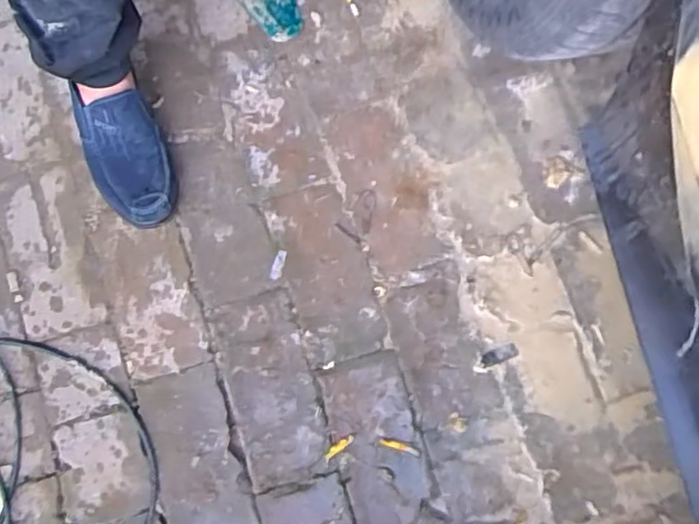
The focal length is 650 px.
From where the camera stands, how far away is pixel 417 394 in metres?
0.824

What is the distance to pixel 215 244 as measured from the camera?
824 millimetres

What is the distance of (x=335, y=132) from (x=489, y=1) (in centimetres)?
24.9

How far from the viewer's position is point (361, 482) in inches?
31.37

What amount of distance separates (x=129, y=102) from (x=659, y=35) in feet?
1.869

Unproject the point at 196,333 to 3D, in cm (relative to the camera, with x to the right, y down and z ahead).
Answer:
(-19.2, 9.0, 79.8)

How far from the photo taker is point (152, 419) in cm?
77.4

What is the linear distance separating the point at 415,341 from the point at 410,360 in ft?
0.083

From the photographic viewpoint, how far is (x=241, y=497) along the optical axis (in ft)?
2.515

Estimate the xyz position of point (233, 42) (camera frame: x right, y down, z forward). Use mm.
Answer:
(-163, -309, 881)

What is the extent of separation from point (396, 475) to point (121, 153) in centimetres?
51.9

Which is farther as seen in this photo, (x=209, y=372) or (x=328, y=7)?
(x=328, y=7)

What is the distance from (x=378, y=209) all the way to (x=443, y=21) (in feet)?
0.956

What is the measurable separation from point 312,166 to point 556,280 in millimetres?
341

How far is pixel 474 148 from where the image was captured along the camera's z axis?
2.912 feet

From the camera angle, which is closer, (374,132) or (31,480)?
(31,480)

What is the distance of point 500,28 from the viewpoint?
2.437 ft

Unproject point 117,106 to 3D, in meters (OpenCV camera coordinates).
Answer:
(-0.287, -0.193, 0.763)

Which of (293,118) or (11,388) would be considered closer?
(11,388)

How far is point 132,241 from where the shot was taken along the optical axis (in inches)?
31.89

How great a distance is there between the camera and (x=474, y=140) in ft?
2.922
